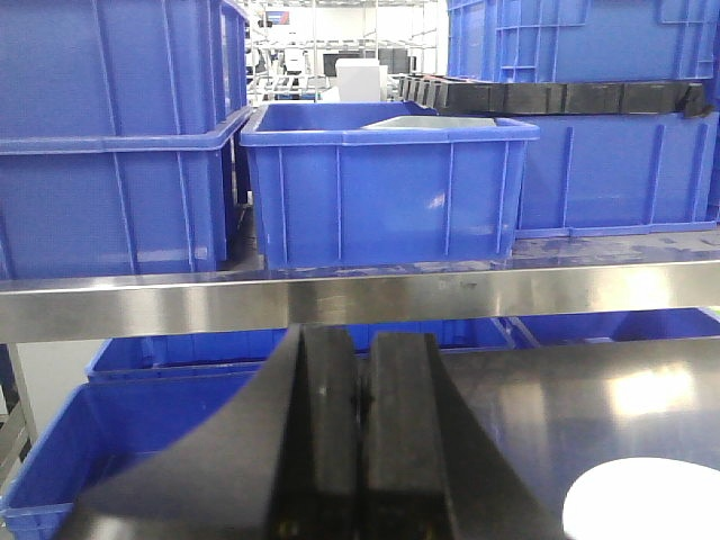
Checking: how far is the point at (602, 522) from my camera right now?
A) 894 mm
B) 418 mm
B) 418 mm
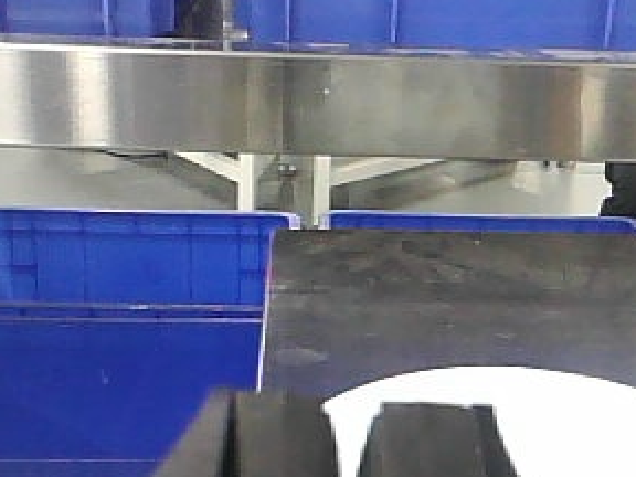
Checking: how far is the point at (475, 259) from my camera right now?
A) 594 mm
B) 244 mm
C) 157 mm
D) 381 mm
A) 594 mm
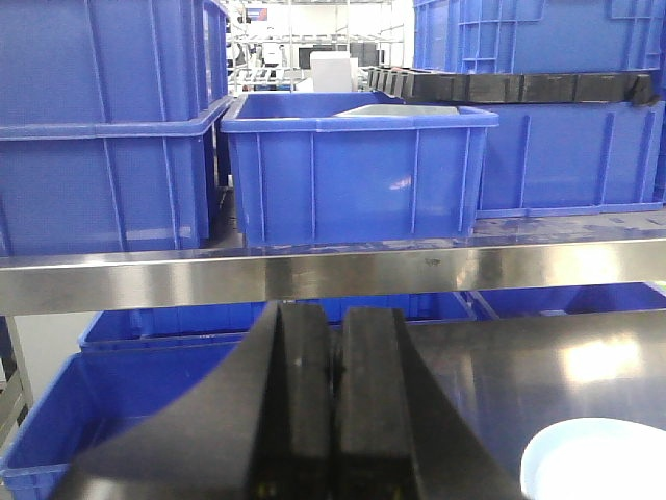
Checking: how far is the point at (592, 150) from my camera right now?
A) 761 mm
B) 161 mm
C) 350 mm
A) 761 mm
